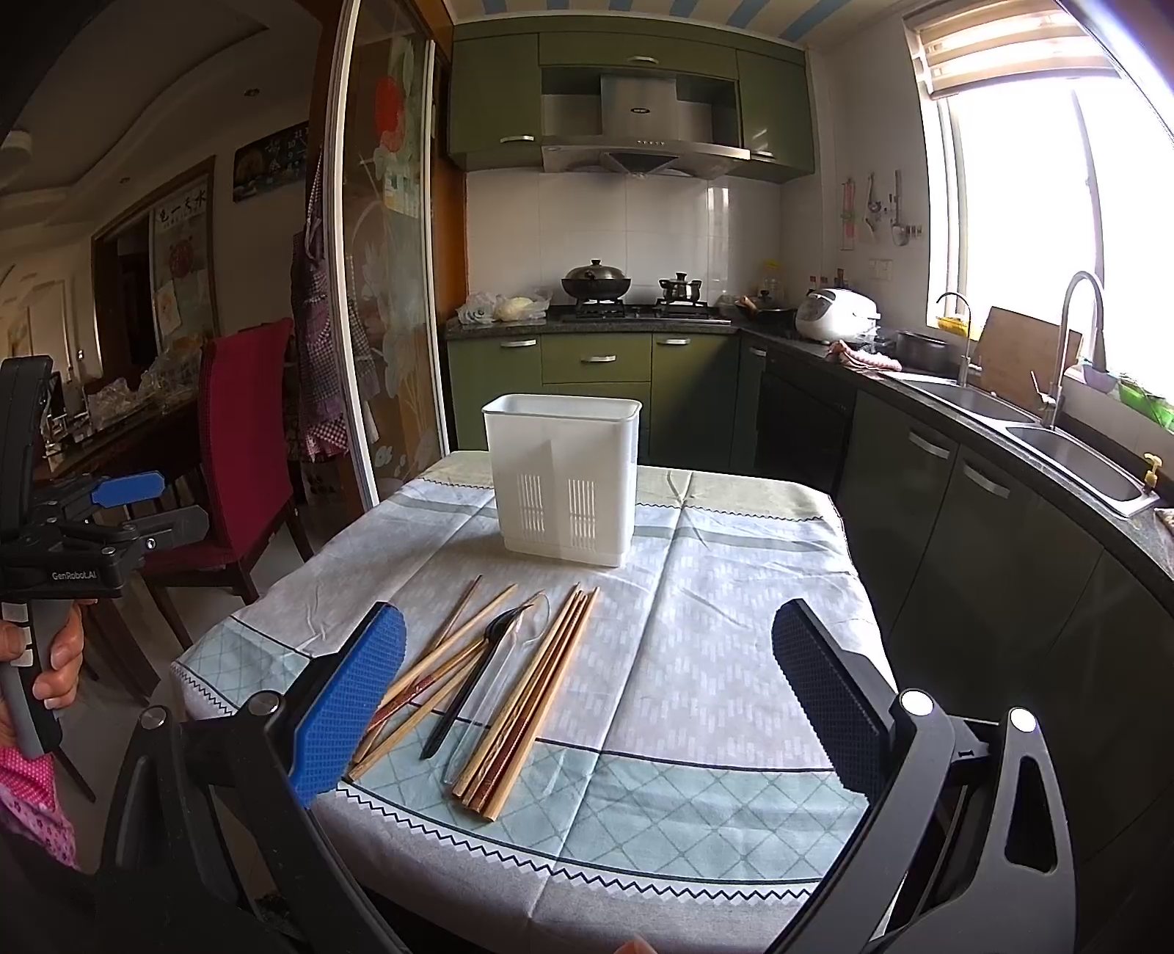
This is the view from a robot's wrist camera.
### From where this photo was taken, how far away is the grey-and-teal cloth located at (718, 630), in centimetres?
36.2

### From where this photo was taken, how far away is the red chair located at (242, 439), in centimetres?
92.2

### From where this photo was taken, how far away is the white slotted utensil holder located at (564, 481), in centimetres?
41.9

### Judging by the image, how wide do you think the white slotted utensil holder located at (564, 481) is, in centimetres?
14.1

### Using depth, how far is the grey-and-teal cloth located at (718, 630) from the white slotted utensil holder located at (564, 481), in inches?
7.6

